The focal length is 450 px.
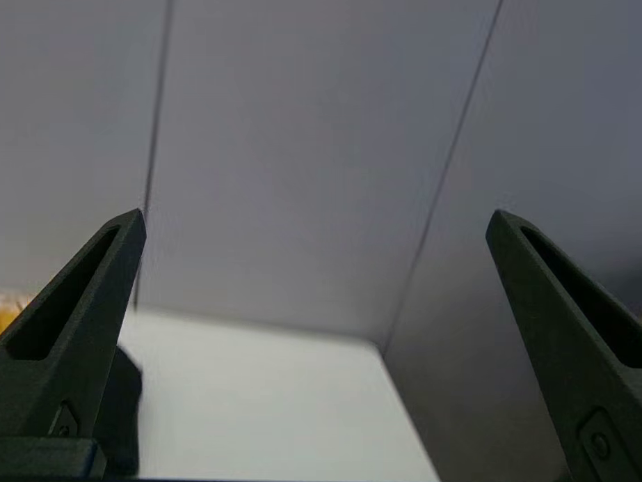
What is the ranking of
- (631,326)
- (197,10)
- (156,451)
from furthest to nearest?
(197,10) → (156,451) → (631,326)

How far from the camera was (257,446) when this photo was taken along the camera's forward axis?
0.453m

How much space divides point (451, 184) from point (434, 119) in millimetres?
93

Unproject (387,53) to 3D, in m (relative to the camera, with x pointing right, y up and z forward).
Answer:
(0.081, 0.236, 0.578)

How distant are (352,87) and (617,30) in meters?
0.348

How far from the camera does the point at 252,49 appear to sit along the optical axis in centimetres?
54.7

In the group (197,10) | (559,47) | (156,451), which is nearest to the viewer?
(156,451)

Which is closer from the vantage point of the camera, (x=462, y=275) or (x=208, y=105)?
(x=208, y=105)

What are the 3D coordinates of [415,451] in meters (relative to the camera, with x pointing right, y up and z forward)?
(0.103, -0.233, 0.509)

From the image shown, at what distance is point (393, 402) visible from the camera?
589mm

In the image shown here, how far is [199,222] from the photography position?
1.969ft

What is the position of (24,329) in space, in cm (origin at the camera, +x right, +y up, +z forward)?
(-5.6, -1.7, 7.9)

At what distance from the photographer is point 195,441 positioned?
0.436 m

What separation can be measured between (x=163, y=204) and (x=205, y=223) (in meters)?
0.061

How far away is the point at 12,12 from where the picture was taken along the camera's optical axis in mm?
491

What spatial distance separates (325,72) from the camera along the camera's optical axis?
571 mm

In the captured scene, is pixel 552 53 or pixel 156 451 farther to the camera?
pixel 552 53

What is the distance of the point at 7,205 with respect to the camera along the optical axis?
21.47 inches

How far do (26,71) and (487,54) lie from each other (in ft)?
1.893

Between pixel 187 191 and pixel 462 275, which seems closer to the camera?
pixel 187 191

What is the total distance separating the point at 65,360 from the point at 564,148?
709 millimetres

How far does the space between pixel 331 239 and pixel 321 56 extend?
24.2 cm

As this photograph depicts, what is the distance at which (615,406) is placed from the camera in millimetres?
82
